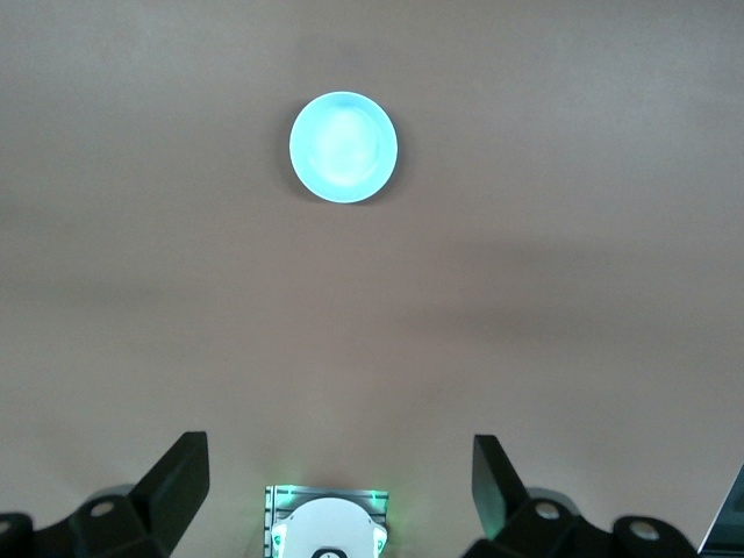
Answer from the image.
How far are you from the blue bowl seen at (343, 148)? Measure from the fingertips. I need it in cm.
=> 43.2
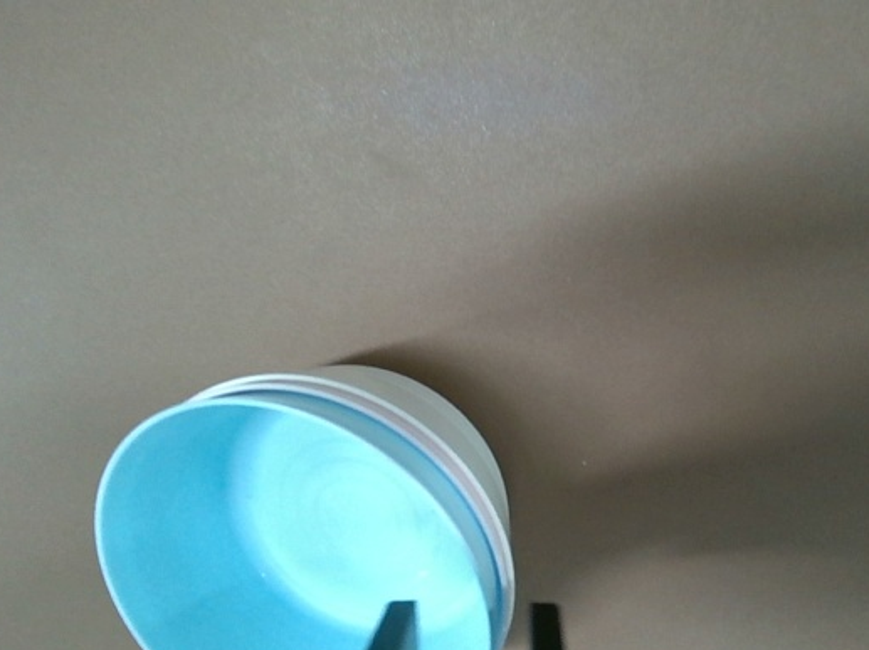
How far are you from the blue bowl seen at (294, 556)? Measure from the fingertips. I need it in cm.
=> 9.3
